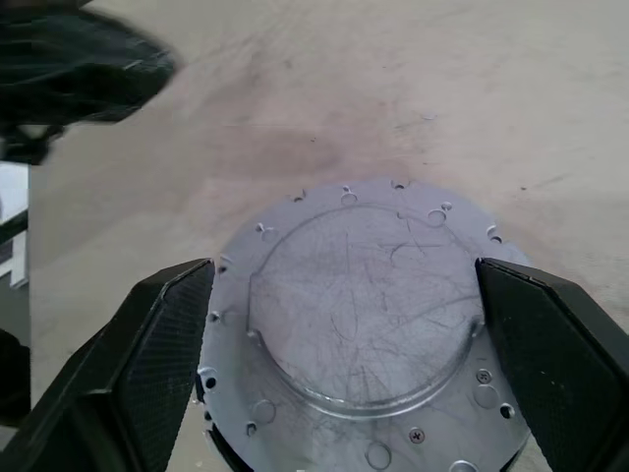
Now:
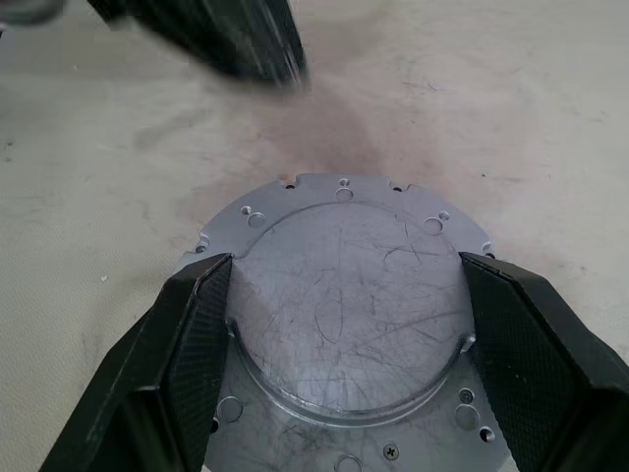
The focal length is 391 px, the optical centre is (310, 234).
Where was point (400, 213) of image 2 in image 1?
moved
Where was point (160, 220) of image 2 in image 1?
hidden
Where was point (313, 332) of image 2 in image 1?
moved
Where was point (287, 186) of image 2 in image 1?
moved
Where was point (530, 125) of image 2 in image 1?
[597, 120]
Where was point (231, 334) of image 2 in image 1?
on the gripper
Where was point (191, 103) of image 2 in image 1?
hidden
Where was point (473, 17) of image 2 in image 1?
[474, 34]
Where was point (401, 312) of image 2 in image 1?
moved
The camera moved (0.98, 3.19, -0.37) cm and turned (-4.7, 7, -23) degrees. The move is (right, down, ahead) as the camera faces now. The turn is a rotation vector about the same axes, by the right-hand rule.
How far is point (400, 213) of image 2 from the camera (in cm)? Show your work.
Match in image 1: it moved, so can't triangulate
Estimated depth ≈ 10.8 cm
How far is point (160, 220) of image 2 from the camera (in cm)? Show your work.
Match in image 1: hidden, so can't triangulate
Estimated depth ≈ 13.7 cm
